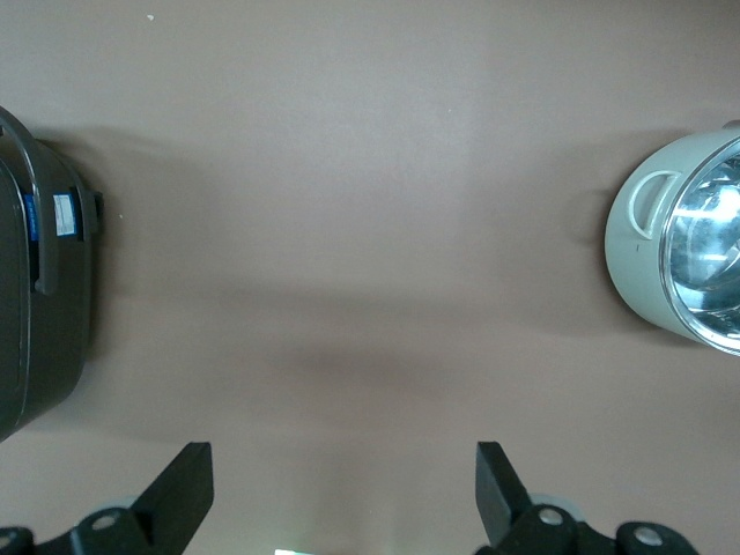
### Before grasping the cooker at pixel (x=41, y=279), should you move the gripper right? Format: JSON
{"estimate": false}

